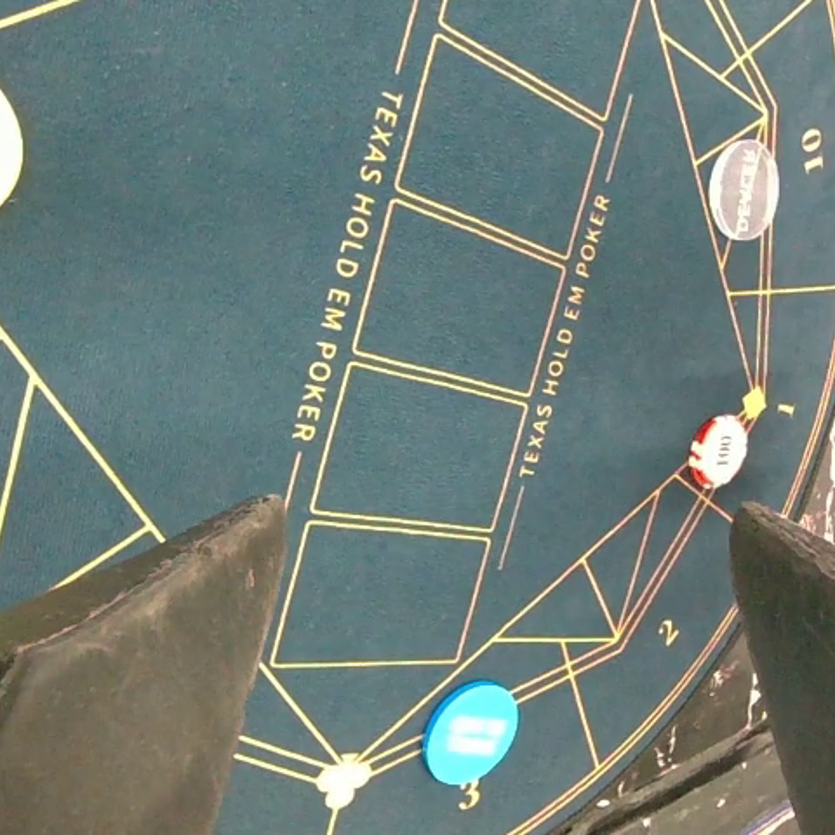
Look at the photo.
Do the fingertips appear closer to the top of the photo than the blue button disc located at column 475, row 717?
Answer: yes
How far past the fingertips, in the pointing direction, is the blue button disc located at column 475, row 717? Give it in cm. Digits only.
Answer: 3.7
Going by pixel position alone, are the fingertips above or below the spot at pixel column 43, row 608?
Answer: above
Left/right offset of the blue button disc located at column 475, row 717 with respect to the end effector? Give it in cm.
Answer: 1.6 to the left
